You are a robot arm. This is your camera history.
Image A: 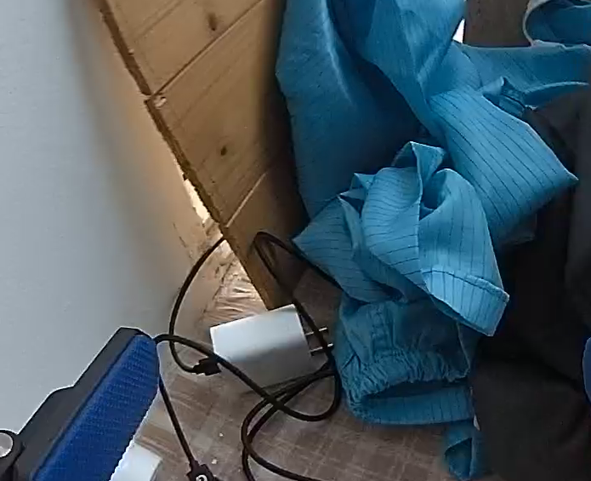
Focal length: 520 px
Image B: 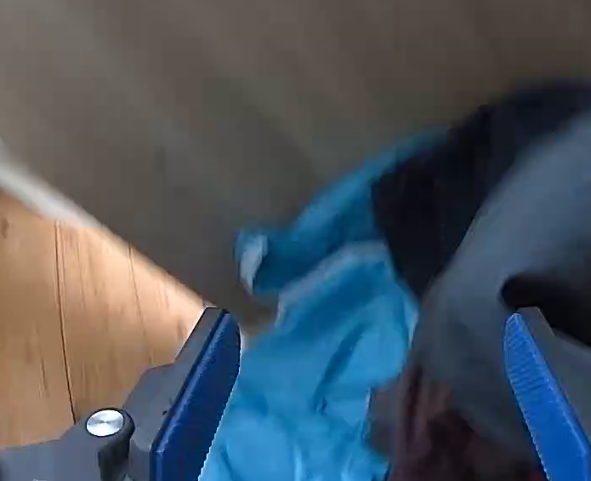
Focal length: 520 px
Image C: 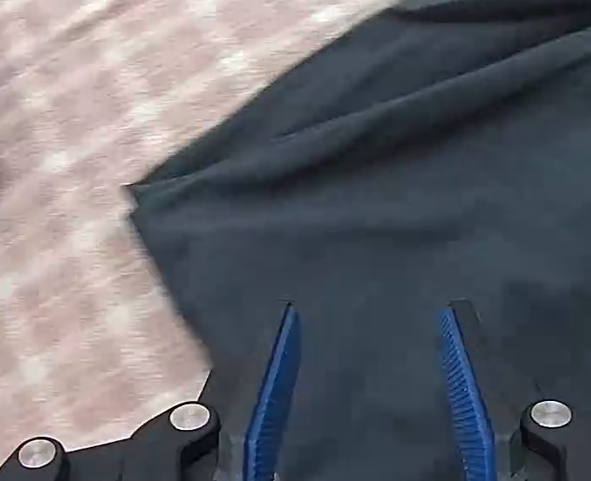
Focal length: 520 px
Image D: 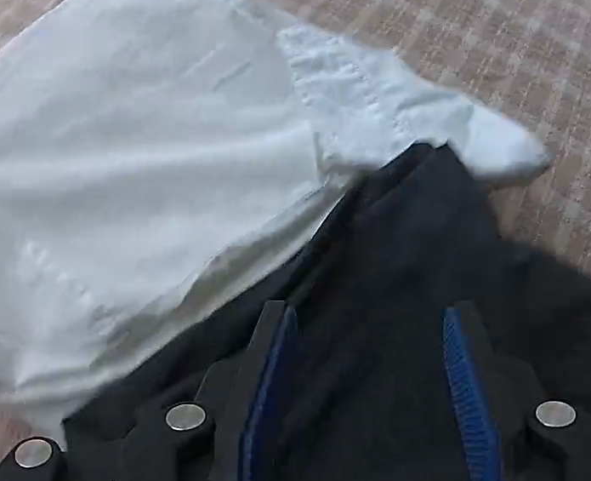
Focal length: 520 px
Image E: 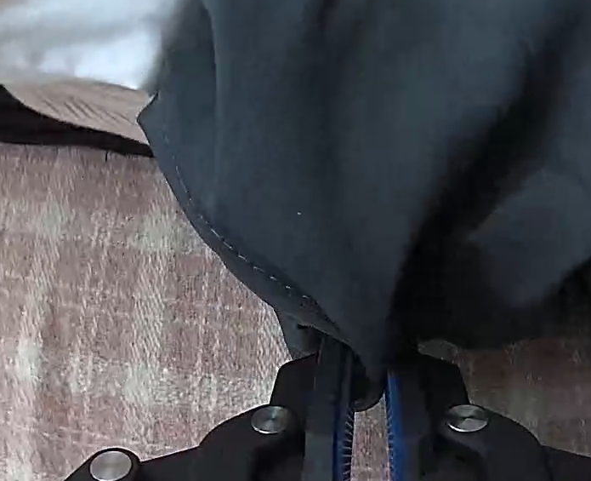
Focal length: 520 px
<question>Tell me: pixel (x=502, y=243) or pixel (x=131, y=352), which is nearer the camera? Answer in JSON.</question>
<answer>{"estimate": "pixel (x=502, y=243)"}</answer>
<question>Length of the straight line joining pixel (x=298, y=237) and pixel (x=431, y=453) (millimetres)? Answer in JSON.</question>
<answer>{"estimate_mm": 49}</answer>
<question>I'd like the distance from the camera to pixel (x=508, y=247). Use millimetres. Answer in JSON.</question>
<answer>{"estimate_mm": 111}</answer>
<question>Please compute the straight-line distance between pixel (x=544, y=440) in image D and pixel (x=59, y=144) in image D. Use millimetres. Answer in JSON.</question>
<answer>{"estimate_mm": 243}</answer>
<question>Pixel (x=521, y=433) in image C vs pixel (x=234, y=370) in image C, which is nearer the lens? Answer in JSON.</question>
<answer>{"estimate": "pixel (x=521, y=433) in image C"}</answer>
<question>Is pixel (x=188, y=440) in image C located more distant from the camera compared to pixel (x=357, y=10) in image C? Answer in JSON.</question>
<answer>{"estimate": false}</answer>
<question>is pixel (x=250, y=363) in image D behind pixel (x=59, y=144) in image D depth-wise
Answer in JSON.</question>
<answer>{"estimate": false}</answer>
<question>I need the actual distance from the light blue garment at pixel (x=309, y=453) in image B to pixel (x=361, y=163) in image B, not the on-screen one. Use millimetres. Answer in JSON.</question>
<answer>{"estimate_mm": 242}</answer>
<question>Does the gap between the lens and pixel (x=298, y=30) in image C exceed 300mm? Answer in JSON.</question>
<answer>{"estimate": false}</answer>
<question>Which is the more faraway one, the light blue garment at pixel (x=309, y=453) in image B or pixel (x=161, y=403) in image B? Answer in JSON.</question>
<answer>{"estimate": "light blue garment at pixel (x=309, y=453) in image B"}</answer>
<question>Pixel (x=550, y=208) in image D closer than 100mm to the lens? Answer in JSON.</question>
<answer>{"estimate": false}</answer>
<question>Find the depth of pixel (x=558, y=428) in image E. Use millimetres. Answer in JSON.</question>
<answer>{"estimate_mm": 160}</answer>
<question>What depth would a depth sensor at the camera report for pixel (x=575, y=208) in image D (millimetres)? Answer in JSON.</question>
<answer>{"estimate_mm": 293}</answer>
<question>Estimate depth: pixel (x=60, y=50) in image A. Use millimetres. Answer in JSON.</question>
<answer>{"estimate_mm": 192}</answer>
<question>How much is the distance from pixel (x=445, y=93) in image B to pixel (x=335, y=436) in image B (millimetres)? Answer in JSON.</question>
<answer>{"estimate_mm": 286}</answer>
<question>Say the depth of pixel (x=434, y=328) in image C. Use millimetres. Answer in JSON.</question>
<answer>{"estimate_mm": 174}</answer>
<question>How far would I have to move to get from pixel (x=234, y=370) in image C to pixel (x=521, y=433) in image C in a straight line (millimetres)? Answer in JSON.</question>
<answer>{"estimate_mm": 52}</answer>
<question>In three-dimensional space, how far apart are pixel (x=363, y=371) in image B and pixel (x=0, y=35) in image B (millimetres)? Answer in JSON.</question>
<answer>{"estimate_mm": 371}</answer>
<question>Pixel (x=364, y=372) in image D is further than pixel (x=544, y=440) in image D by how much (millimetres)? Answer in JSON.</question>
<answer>{"estimate_mm": 159}</answer>
